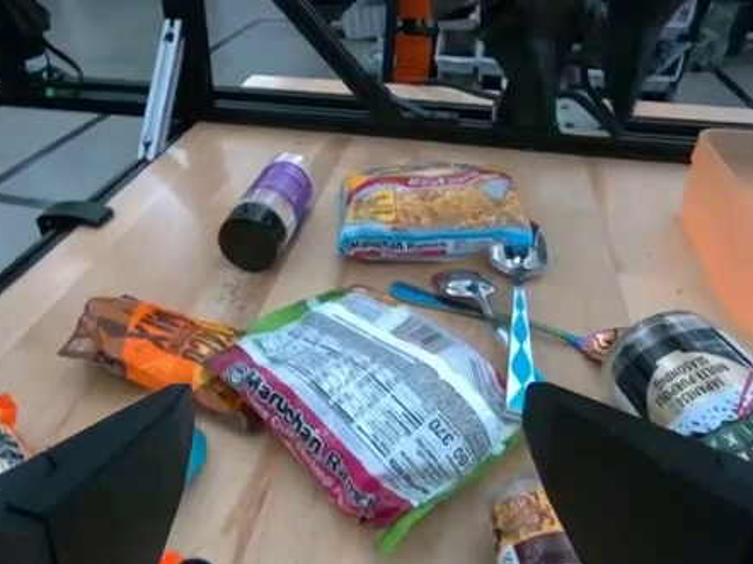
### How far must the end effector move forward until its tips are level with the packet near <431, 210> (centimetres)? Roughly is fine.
29 cm

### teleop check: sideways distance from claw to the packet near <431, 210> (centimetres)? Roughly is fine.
8 cm to the right

